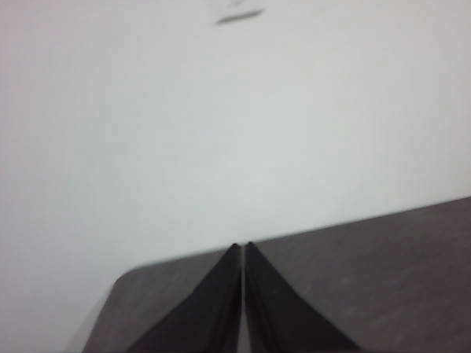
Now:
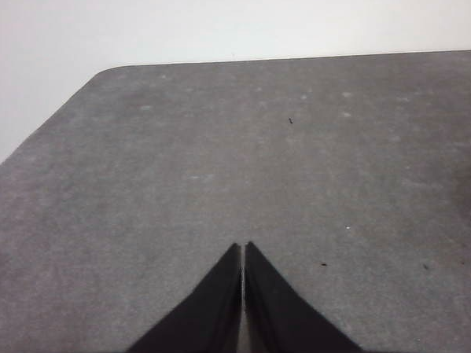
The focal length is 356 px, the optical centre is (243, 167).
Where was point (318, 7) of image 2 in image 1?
[295, 198]
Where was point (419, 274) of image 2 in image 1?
out of view
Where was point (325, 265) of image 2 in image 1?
out of view
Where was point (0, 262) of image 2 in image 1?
out of view
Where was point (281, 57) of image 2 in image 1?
[272, 241]
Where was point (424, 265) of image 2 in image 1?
out of view
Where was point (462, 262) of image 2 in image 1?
out of view
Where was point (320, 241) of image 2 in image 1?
out of view
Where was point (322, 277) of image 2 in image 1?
out of view
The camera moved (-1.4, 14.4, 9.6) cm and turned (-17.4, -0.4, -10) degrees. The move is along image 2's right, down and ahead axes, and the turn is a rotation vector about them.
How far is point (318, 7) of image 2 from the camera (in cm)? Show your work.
In image 1: (295, 198)
Lens distortion: small
Without the rotation = (295, 198) rotated by (17.4, 0.4, 10) degrees = (302, 98)
Disparity in y = 98 - 7 = 91 px
Pixels from centre = 98 - 167 = -69 px
Depth = (focal length * move down - pixels from centre * move ahead) / disparity = (356 * 14.4 - (-69) * 9.6) / 91 = (5126.4 - (-662.4)) / 91 = 5788.8 / 91 = 63.6 cm
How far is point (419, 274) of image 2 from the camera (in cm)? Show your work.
In image 1: out of view, so can't triangulate
Estimated depth ≈ 25.4 cm
